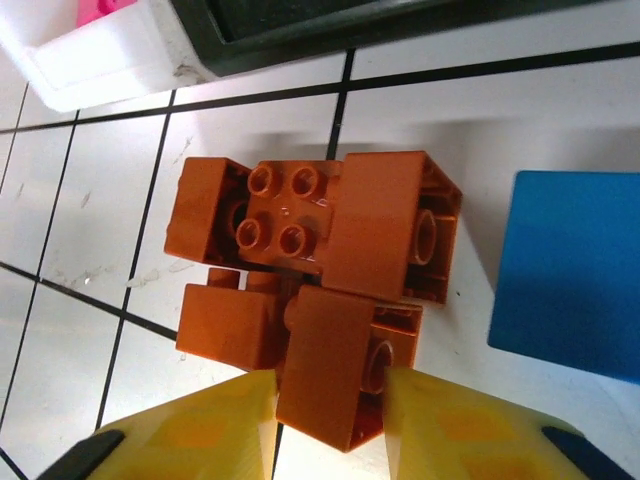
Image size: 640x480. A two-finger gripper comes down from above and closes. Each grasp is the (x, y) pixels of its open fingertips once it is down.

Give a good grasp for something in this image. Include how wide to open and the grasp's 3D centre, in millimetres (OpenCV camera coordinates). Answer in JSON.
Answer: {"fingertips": [[273, 398], [342, 136]], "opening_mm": 82, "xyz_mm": [-3, 7, 120]}

